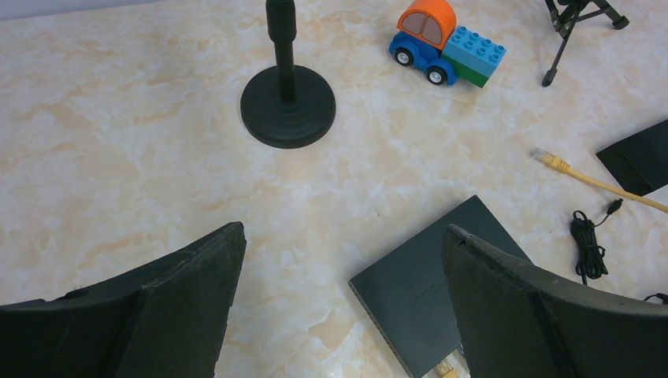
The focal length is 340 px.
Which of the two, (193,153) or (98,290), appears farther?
(193,153)

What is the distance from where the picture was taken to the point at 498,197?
38.0 centimetres

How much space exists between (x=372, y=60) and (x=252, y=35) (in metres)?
0.160

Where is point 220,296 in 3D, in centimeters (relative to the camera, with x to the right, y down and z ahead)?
(-4.2, 3.8, 12.1)

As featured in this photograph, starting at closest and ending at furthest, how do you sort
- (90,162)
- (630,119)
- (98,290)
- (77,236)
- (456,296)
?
(98,290) < (456,296) < (77,236) < (90,162) < (630,119)

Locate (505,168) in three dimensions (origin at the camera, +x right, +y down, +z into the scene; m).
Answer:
(0.193, -0.024, 0.395)

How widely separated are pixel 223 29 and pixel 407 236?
35.3 cm

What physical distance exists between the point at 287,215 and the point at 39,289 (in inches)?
9.14

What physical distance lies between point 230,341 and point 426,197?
0.241m

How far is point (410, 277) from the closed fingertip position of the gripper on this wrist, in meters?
0.186

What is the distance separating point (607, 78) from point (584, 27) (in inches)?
3.70

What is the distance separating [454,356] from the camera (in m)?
0.312

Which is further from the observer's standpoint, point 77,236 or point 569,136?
point 569,136

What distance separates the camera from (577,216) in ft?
1.231

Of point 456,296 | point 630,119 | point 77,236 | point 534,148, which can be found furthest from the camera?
point 630,119

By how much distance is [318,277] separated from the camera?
1.083ft

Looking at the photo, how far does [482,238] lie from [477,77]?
0.198m

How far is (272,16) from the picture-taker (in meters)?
0.276

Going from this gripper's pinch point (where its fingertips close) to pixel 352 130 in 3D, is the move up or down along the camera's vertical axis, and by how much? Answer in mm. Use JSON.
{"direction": "up", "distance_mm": 88}

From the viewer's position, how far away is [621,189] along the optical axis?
391mm

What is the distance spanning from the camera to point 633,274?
0.357 m

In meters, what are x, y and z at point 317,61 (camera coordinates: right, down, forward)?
(-0.029, -0.163, 0.434)

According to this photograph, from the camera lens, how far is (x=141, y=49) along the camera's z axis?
0.420m

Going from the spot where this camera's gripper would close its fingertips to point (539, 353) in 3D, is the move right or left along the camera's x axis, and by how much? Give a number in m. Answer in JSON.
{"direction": "right", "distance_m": 0.045}

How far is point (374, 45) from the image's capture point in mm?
452

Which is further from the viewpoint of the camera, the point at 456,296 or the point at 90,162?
the point at 90,162

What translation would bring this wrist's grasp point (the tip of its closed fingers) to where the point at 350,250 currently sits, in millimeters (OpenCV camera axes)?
(11, 43, 194)
